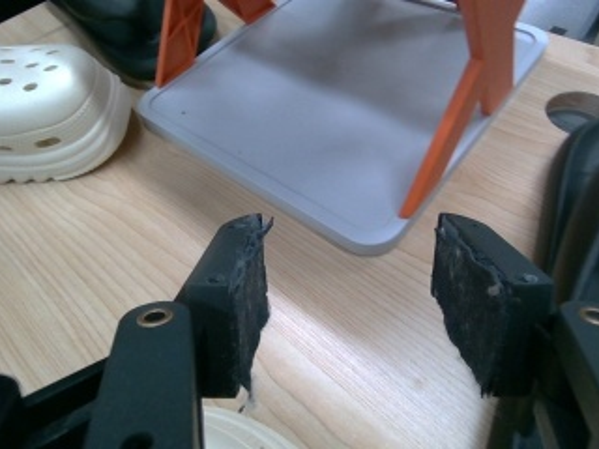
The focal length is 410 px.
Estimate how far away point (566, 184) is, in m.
0.230
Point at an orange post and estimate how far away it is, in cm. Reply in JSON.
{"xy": [485, 86], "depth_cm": 22.9}
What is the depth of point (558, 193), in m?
0.227
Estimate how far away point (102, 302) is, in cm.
24.1
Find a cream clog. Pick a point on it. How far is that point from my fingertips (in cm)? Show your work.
Where the fingertips would meet: at (349, 247), depth ≈ 11.2 cm
Cream clog: at (27, 105), depth ≈ 26.1 cm
Forward = object depth − fingertip depth = 26.1 − 11.2 = 14.9 cm
Right of the fingertips ≈ -19.6 cm
Down from the fingertips ≈ -8.3 cm
Total distance = √(forward² + right² + down²) = √(14.9² + (-19.6)² + (-8.3)²) = 26.0 cm
